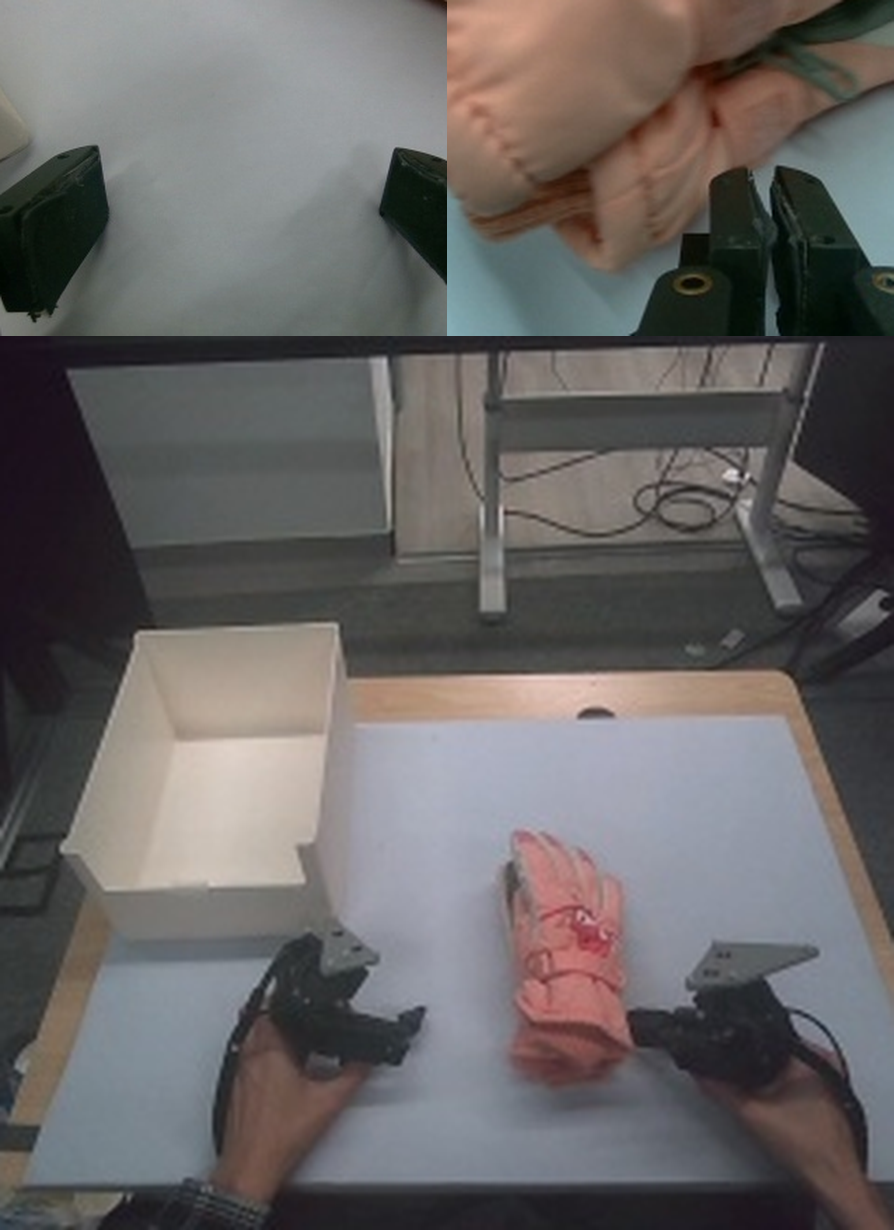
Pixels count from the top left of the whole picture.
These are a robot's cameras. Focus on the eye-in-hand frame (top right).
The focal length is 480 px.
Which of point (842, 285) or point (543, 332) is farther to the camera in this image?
point (543, 332)

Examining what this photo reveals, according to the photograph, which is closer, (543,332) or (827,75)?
(827,75)

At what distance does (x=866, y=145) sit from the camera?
0.131m

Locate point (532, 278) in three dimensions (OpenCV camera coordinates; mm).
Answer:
(-40, 33, 143)

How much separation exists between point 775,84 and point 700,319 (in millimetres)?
68

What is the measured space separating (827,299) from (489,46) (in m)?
0.067

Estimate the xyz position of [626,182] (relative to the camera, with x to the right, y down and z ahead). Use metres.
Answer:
(-0.008, 0.003, 0.096)

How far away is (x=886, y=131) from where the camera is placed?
13.2cm

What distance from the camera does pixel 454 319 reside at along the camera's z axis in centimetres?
14.3

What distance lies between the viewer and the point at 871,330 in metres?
0.059

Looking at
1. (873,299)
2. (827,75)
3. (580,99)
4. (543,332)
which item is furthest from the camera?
(543,332)

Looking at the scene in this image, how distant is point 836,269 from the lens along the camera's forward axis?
0.071m

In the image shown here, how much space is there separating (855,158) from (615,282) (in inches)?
2.93

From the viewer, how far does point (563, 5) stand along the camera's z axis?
0.079 metres

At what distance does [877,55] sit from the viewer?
12.1 centimetres

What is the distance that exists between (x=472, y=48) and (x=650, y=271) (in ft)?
0.206

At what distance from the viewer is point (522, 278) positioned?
0.144 m
